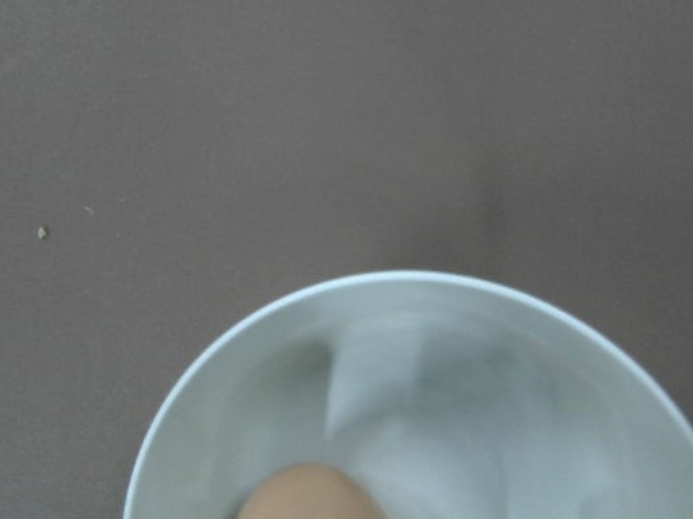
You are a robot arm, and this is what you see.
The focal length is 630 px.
What depth would a depth sensor at the camera report for the white bowl at column 467, row 405?
166 millimeters.
